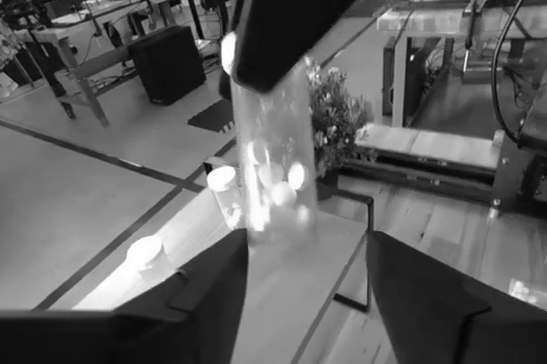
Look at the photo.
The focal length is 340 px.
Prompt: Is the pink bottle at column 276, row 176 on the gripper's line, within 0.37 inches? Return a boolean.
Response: false

